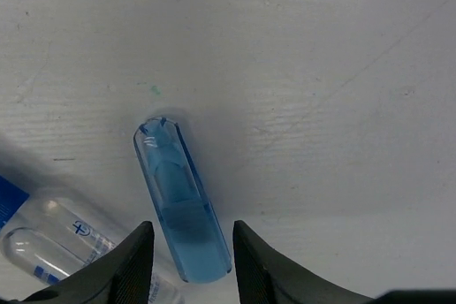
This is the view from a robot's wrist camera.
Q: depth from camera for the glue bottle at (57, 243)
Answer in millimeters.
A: around 148 mm
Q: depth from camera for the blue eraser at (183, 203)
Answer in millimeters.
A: around 150 mm
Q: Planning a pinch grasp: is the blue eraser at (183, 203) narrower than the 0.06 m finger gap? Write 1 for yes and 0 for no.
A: 1
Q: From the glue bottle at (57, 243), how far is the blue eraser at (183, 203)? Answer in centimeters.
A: around 5.6 cm
